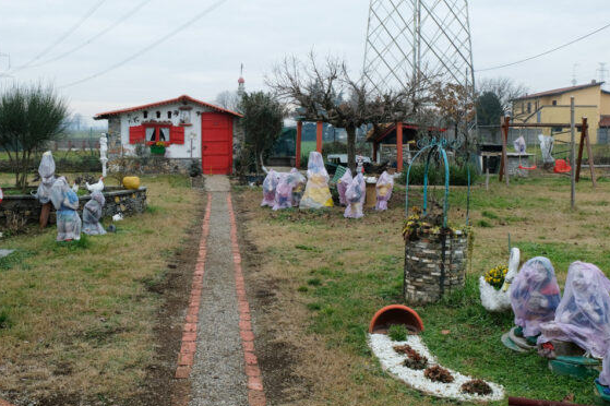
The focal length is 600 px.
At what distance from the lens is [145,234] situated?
12.4 meters

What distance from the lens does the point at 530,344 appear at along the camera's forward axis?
19.7 feet

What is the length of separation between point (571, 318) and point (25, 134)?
16.2 metres

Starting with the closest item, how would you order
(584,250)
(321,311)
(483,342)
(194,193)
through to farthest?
(483,342) → (321,311) → (584,250) → (194,193)

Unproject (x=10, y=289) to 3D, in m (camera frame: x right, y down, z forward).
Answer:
(-3.87, 1.14, 7.89)

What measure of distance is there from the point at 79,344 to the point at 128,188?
31.7ft

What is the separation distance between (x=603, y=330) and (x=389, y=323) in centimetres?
231

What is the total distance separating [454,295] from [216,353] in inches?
124

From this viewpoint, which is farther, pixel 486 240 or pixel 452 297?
pixel 486 240

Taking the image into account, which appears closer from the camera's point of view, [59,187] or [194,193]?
[59,187]

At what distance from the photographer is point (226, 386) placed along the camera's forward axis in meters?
5.42

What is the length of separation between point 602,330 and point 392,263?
15.4 ft

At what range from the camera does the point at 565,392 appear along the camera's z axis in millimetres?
5128

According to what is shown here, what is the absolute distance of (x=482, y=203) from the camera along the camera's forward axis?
55.0 ft

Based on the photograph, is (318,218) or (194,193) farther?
(194,193)

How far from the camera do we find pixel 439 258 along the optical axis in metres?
7.57

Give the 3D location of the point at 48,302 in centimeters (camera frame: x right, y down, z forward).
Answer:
(-318, 124, 745)

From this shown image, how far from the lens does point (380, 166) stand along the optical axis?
844 inches

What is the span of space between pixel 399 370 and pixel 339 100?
14.5 metres

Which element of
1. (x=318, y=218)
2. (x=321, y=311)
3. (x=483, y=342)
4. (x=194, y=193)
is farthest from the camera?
(x=194, y=193)

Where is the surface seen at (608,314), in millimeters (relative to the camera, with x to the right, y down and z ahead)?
(2768, 1019, 5456)

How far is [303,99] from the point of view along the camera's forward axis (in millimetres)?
17844

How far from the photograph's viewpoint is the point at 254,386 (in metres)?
5.43
